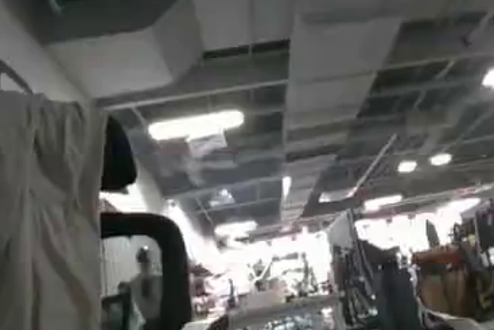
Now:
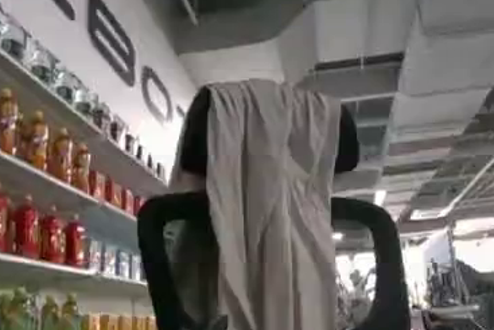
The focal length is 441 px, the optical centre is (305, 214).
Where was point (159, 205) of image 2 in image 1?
moved
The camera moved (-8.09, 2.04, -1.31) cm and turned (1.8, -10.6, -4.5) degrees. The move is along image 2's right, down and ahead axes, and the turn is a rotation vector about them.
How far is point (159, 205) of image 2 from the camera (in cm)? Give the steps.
In image 1: it moved, so can't triangulate
Depth ≈ 40.8 cm
